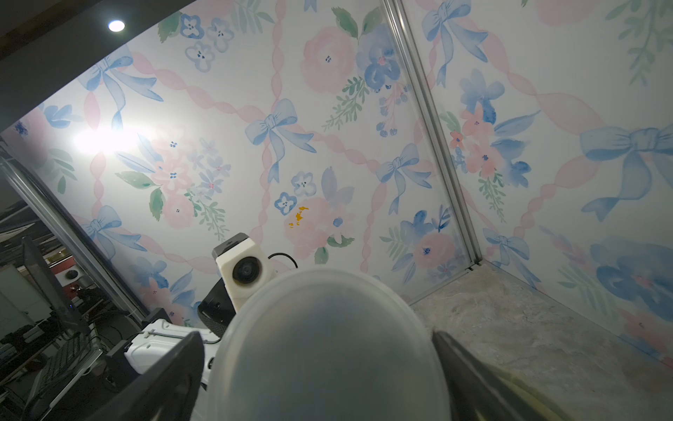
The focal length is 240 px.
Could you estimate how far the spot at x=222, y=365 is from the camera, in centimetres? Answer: 8.0 centimetres
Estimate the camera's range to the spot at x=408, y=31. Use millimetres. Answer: 599 millimetres
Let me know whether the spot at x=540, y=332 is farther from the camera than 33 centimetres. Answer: yep
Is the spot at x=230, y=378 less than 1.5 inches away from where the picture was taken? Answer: nope
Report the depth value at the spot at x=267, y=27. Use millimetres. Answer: 555 millimetres
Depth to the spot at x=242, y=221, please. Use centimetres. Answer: 66.2 centimetres
